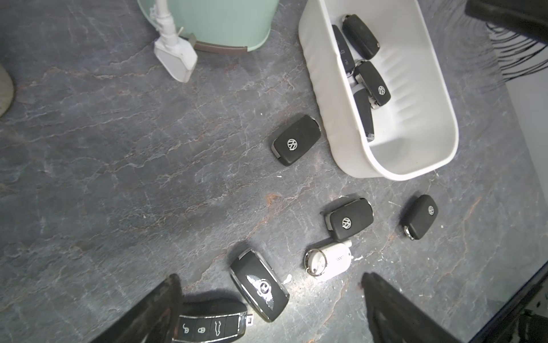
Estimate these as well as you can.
- jaw tip to the black car key at [351, 218] distance: 16.1 centimeters
